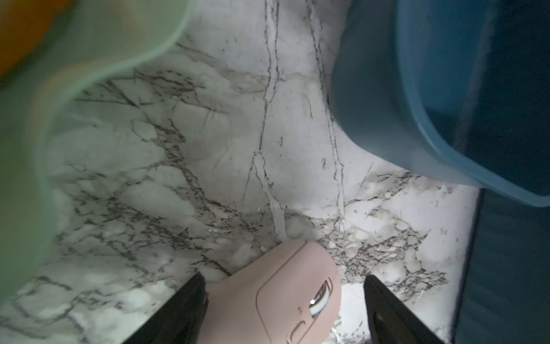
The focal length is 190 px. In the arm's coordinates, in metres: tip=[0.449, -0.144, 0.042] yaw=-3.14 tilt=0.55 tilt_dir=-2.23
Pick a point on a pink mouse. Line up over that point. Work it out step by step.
Pink mouse: at (276, 304)
Spot straight below the gripper: (278, 281)
Offset right in the picture ≈ -0.003 m
Offset up in the picture ≈ -0.008 m
Picture right, in the arm's axes = (cos(yaw), sin(yaw)) = (cos(-3.14), sin(-3.14)) = (-1.000, -0.002)
Picture up, in the arm's axes = (-sin(yaw), cos(yaw)) = (0.002, -1.000)
Move = offset right × picture right + offset up × picture up = -0.003 × (-1.000, -0.002) + (-0.008) × (0.002, -1.000) = (0.003, 0.008) m
Goal = tip + move = (0.449, -0.144) + (0.003, 0.008) = (0.452, -0.136) m
Distance to move = √(0.003² + 0.008²) = 0.009 m
Lined up before the move (within 0.02 m)? 0.009 < 0.02, so yes
